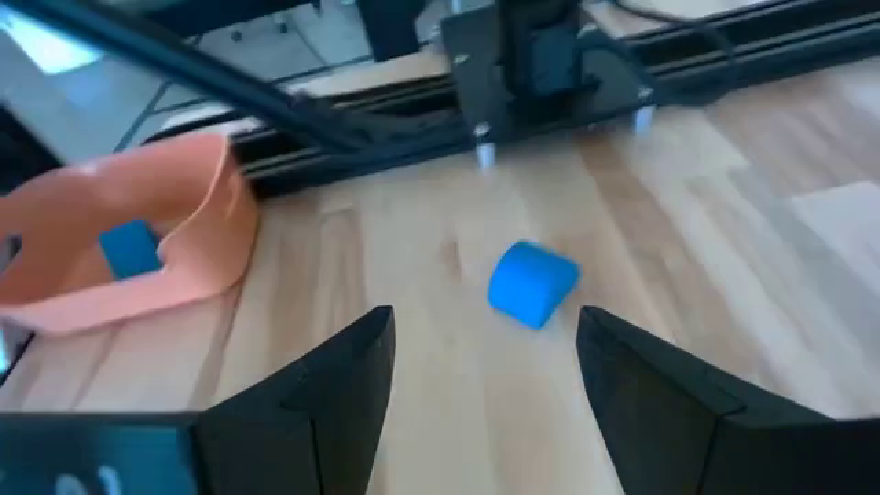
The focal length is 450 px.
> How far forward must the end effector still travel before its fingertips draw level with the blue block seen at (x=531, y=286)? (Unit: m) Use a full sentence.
The fingertips would draw level with the blue block seen at (x=531, y=286) after a forward move of 0.096 m.
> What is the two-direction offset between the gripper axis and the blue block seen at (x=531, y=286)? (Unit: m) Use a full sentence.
The alignment correction needed for the blue block seen at (x=531, y=286) in gripper coordinates is 0.031 m right and 0.035 m down.
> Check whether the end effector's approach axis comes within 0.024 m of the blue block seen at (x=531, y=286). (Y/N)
N.
